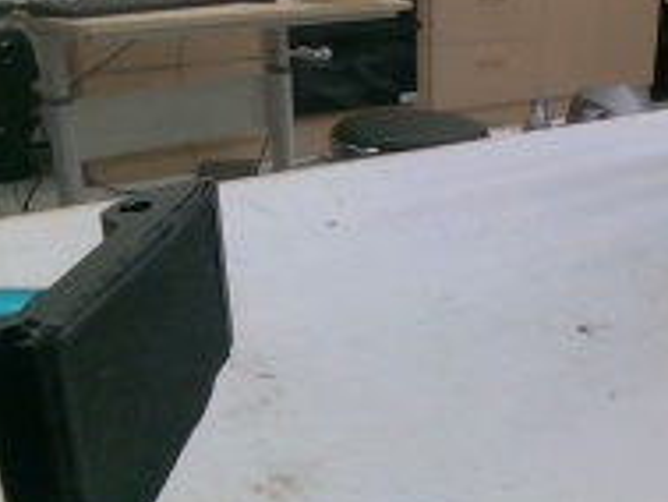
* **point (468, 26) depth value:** 297 cm
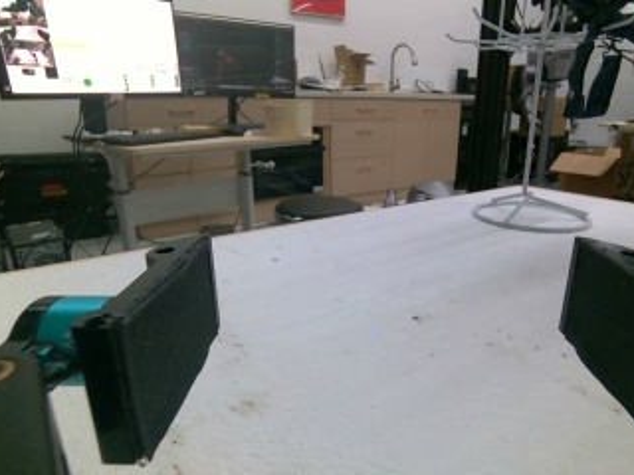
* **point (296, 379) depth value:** 22 cm
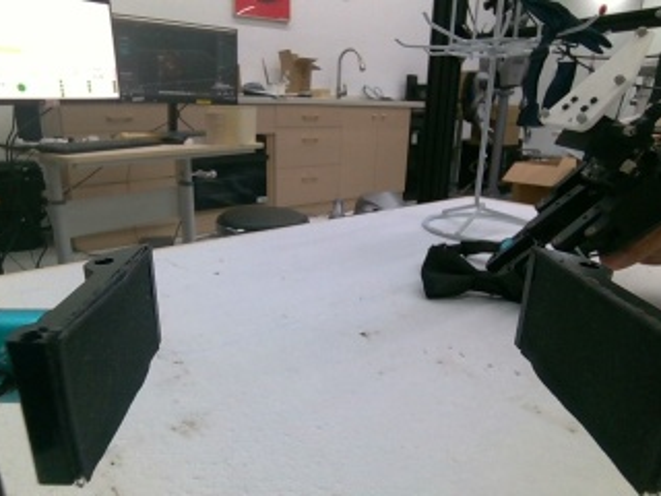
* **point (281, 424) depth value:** 20 cm
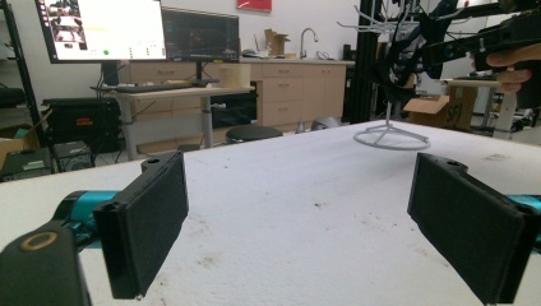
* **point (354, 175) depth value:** 36 cm
